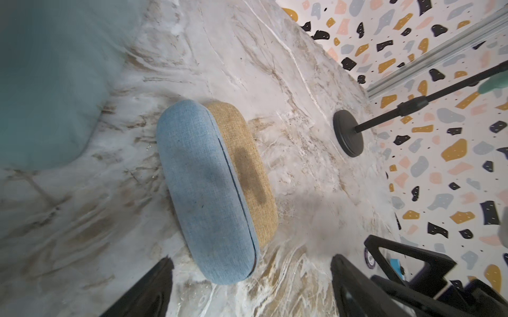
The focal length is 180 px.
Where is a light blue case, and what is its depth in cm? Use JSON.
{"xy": [209, 191], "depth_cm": 14.8}
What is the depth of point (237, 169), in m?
0.186
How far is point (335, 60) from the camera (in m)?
0.529
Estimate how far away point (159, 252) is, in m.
0.157
